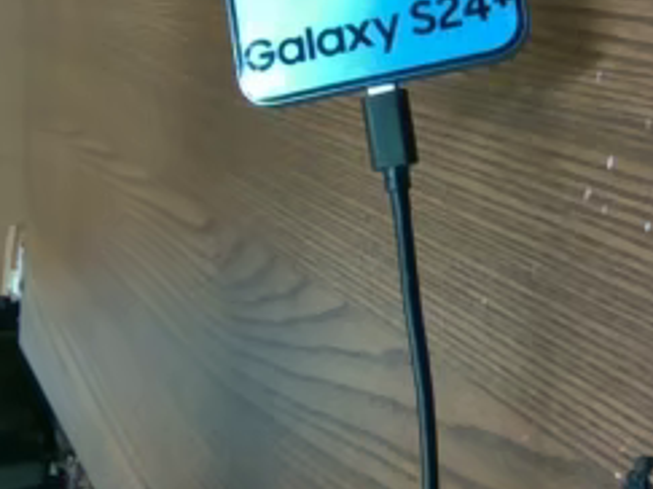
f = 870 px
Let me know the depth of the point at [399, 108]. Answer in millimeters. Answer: 227 millimeters
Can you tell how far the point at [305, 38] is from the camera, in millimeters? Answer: 232 millimeters
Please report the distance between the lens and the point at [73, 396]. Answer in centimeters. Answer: 68.4 centimeters
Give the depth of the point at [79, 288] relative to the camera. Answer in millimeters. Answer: 667 millimeters
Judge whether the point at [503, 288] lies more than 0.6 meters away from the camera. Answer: no
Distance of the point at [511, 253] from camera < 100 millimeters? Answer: no
